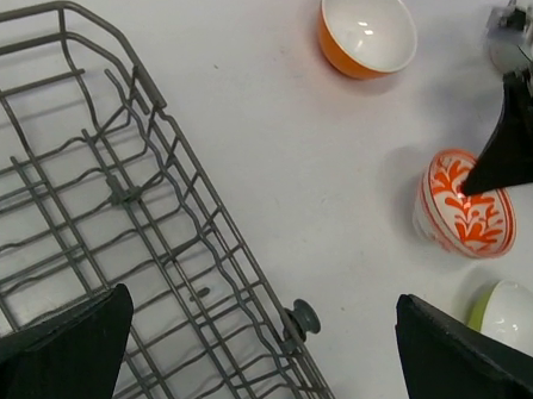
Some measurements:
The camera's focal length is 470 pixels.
Along the line the hand is pointing, how far ahead of the fingertips does the red-orange patterned bowl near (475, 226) lie? 23.9 centimeters
lateral delta fingertips to the red-orange patterned bowl 20.0 centimeters right
